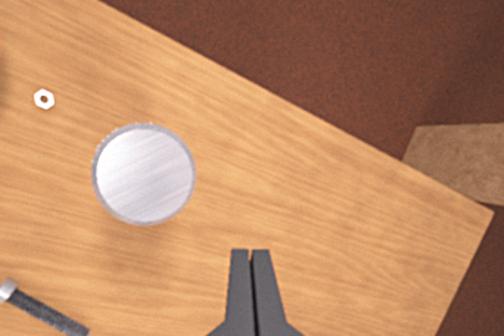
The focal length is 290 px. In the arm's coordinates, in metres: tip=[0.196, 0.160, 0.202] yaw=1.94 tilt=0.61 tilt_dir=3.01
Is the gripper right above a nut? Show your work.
Nut: pixel (38, 99)
Where the gripper would land if lowered straight down: (182, 202)
Error right in the image ≈ -0.104 m
Error up in the image ≈ 0.071 m
Image right, in the arm's axes = (cos(yaw), sin(yaw)) = (cos(1.94), sin(1.94)) = (-0.361, 0.933)
Image up, in the arm's axes = (-sin(yaw), cos(yaw)) = (-0.933, -0.361)
Move = error right * image right + error up * image up = -0.104 * (-0.361, 0.933) + 0.071 * (-0.933, -0.361) = (-0.029, -0.123) m
New position = tip + move = (0.196, 0.160) + (-0.029, -0.123) = (0.167, 0.037) m
Length of the move = sqrt((-0.029)^2 + (-0.123)^2) = 0.126 m
Lined up (within 0.02 m)? 0.126 >= 0.02, so no
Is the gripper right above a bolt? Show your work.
Bolt: pixel (38, 310)
Where the gripper would land if lowered straight down: (182, 202)
Error right in the image ≈ -0.120 m
Error up in the image ≈ -0.123 m
Image right, in the arm's axes = (cos(yaw), sin(yaw)) = (cos(1.94), sin(1.94)) = (-0.361, 0.933)
Image up, in the arm's axes = (-sin(yaw), cos(yaw)) = (-0.933, -0.361)
Move = error right * image right + error up * image up = -0.120 * (-0.361, 0.933) + (-0.123) * (-0.933, -0.361) = (0.158, -0.068) m
New position = tip + move = (0.196, 0.160) + (0.158, -0.068) = (0.354, 0.092) m
Length of the move = sqrt(0.158^2 + (-0.068)^2) = 0.172 m
Lined up (within 0.02 m)? 0.172 >= 0.02, so no
